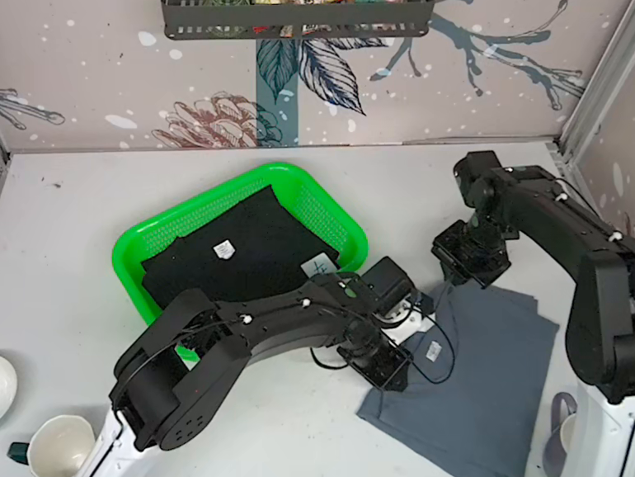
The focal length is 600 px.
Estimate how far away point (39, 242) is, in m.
1.06
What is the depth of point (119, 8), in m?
1.03
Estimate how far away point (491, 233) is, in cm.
81.3
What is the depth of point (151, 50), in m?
1.12
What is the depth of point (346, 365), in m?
0.84
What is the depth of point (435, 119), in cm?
125.7
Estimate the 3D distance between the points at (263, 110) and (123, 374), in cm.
75.1
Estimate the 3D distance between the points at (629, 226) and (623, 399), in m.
0.64
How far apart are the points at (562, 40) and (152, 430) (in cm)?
100.7
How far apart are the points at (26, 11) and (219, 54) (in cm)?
34.7
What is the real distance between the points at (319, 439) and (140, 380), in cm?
40.2
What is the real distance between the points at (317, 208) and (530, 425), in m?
0.46
